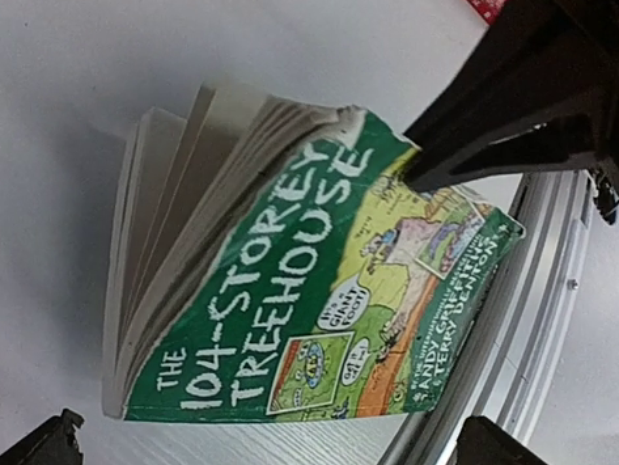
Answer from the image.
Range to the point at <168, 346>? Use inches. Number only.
5.4
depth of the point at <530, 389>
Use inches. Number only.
12.8
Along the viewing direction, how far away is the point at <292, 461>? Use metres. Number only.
0.231
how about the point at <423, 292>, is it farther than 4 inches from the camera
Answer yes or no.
yes
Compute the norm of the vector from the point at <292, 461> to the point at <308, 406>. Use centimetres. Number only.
6.6
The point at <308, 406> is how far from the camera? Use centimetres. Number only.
19.0
